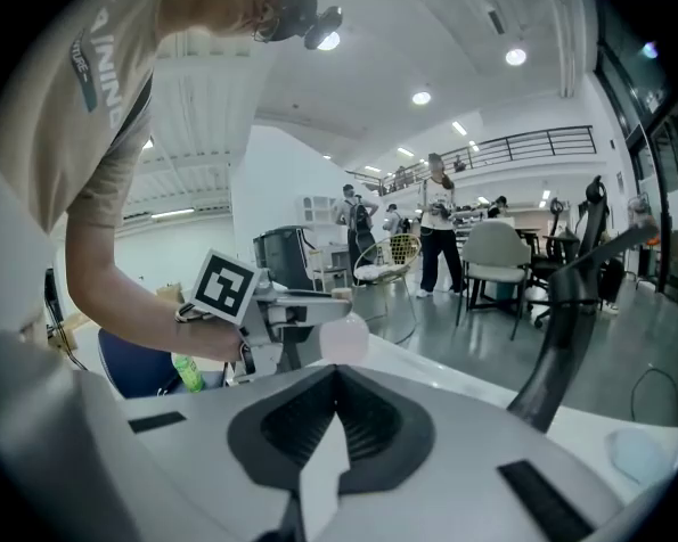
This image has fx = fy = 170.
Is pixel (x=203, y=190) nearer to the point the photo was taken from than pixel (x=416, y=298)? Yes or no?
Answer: No
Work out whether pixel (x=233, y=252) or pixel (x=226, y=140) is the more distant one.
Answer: Pixel (x=233, y=252)
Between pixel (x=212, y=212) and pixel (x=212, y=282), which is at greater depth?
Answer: Pixel (x=212, y=212)
